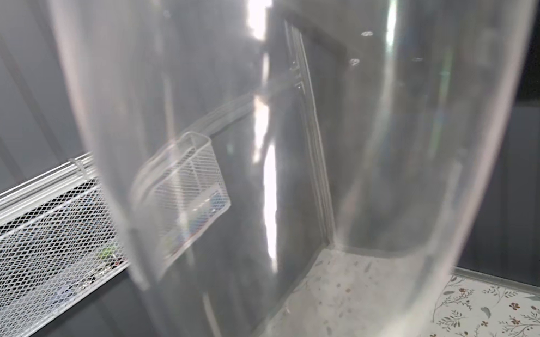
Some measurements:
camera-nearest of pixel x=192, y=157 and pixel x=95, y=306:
pixel x=192, y=157
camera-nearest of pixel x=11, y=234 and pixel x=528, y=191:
pixel x=11, y=234
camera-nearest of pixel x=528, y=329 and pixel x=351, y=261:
pixel x=351, y=261
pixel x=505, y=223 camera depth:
70.2 cm
